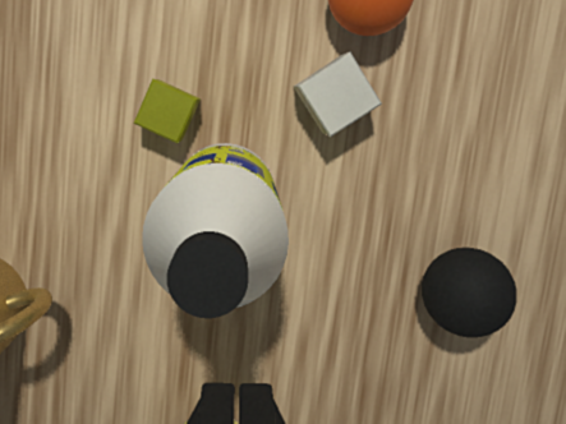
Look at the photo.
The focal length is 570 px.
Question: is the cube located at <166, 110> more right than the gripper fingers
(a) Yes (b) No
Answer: b

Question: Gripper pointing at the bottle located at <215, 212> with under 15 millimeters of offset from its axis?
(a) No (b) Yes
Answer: a

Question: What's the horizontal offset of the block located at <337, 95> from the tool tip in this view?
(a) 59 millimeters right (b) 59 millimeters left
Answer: a

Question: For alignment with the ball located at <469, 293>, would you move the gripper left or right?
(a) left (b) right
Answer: b

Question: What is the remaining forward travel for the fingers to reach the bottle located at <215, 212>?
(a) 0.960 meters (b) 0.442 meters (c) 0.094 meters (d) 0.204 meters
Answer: c

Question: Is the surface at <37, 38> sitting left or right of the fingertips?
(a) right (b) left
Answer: b

